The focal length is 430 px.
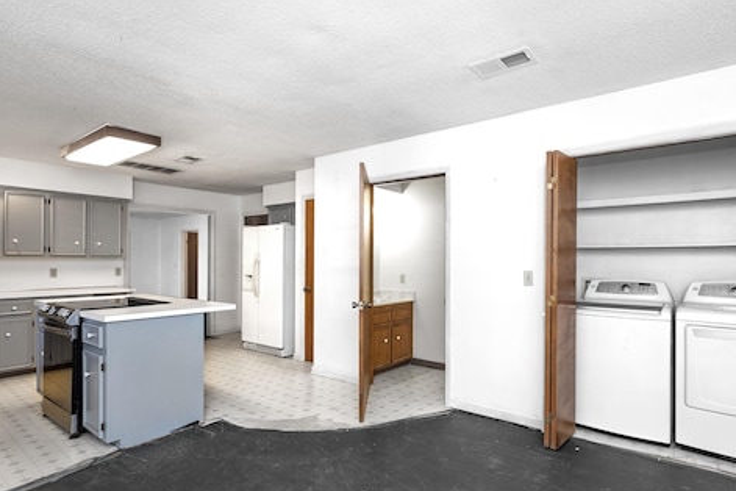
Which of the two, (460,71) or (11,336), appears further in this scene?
(11,336)

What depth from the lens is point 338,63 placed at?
2.62 meters

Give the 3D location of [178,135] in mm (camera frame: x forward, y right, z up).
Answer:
(4154, -1729, 1006)

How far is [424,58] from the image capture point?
253 cm

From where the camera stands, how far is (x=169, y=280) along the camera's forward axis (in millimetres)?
8905

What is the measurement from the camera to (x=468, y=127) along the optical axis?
367 centimetres

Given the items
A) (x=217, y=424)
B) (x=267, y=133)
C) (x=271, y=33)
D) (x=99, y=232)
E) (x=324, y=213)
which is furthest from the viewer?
(x=99, y=232)

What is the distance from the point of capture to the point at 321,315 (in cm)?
488

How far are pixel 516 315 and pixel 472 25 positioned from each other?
212cm

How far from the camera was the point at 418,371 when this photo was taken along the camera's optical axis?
16.0ft

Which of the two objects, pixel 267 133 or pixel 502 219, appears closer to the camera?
pixel 502 219

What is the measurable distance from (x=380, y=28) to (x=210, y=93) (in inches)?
58.0

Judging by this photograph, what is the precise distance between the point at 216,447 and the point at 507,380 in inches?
87.7

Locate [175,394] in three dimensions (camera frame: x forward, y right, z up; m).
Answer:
(3.31, -1.45, -1.14)

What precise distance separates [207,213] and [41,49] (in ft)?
15.9

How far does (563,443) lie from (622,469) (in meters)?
0.44

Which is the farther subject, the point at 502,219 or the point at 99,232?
the point at 99,232

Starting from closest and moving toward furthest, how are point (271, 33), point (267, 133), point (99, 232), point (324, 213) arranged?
point (271, 33)
point (267, 133)
point (324, 213)
point (99, 232)

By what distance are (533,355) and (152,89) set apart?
3356mm

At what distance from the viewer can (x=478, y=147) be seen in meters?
3.59

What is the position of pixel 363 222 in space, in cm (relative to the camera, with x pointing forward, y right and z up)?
(355, -2, 18)

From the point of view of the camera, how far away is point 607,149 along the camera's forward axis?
2.90 m

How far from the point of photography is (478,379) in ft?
11.5
